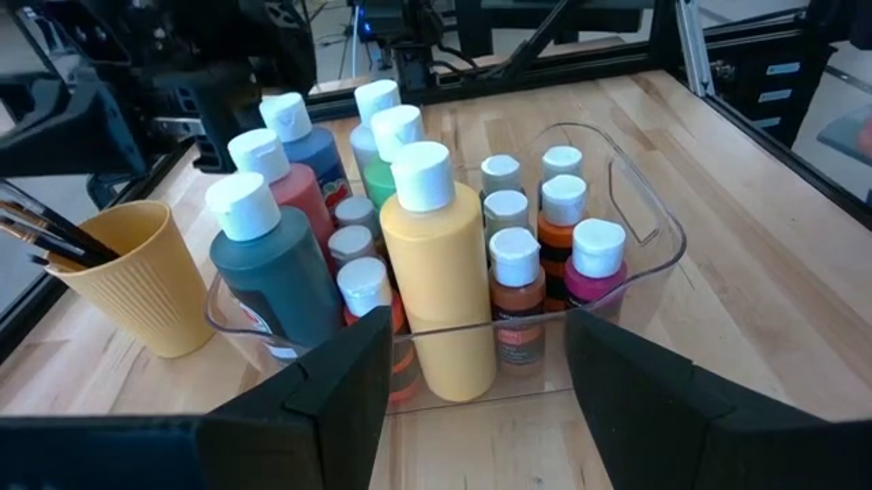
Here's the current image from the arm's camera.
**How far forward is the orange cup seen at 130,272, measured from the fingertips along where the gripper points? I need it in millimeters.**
The orange cup seen at 130,272 is 170mm ahead.

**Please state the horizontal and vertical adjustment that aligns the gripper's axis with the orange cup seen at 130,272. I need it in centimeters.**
The alignment correction needed for the orange cup seen at 130,272 in the gripper frame is 21.6cm left and 5.8cm down.

